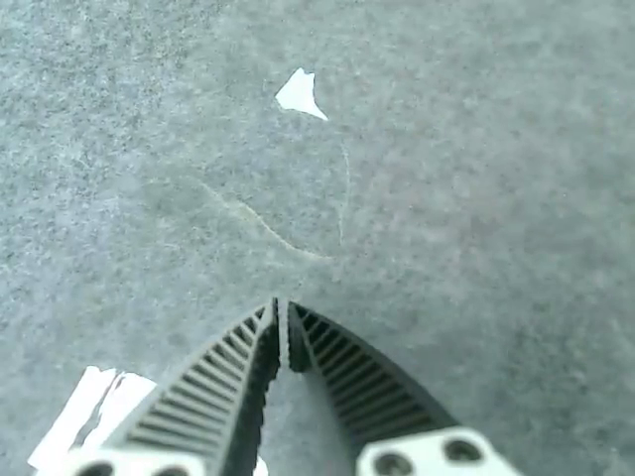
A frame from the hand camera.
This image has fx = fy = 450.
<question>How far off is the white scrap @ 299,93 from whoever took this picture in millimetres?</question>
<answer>164 mm.</answer>
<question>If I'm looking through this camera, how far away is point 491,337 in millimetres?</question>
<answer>142 mm.</answer>
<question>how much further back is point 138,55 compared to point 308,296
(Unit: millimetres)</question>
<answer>22 mm.</answer>
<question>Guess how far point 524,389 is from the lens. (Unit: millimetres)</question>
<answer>138 mm.</answer>
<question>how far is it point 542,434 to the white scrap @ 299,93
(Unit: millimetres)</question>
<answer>138 mm.</answer>
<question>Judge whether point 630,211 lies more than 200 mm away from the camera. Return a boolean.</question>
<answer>False</answer>
